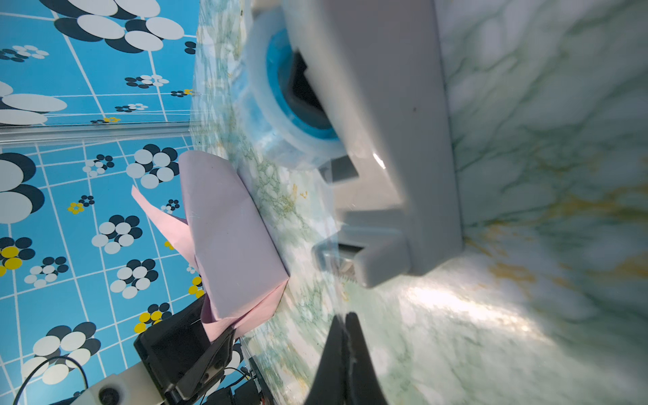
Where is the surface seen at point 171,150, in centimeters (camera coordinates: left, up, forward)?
(61.3, 15.4, 80.1)

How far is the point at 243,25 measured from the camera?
0.703 ft

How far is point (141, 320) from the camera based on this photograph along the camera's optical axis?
2.374ft

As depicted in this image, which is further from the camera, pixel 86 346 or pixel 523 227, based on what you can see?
pixel 86 346

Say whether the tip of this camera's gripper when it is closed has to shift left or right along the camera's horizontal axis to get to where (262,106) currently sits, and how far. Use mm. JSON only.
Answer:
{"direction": "left", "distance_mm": 22}

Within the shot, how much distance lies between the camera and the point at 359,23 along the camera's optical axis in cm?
6.2

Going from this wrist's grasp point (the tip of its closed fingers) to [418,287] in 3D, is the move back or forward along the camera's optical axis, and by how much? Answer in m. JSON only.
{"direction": "forward", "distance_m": 0.018}

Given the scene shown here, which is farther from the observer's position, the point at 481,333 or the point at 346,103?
the point at 481,333

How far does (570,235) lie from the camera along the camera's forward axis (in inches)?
2.51

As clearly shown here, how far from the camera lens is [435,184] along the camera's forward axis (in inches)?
3.09

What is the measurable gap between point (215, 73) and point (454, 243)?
1.273ft

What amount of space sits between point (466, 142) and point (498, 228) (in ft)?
0.098

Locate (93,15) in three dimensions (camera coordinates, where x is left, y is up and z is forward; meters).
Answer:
(0.400, 0.270, 0.361)

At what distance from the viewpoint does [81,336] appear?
649mm

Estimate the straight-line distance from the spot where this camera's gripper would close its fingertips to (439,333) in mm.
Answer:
50

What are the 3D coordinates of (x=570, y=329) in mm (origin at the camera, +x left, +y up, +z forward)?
(-69, -38, 68)

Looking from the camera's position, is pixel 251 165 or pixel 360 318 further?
pixel 251 165

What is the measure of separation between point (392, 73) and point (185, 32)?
54.1cm

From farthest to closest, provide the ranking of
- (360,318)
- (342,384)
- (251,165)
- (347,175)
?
(251,165), (360,318), (347,175), (342,384)

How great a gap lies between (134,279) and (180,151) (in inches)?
16.66

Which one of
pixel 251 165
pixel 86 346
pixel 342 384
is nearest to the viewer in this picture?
pixel 342 384

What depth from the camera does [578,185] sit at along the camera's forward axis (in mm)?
60

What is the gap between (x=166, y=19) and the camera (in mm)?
390

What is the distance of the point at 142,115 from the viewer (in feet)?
2.272

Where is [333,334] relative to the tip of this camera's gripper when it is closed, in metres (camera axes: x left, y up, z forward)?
(0.002, 0.005, -0.014)

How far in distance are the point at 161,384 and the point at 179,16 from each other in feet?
1.690

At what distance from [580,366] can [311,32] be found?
12.1 centimetres
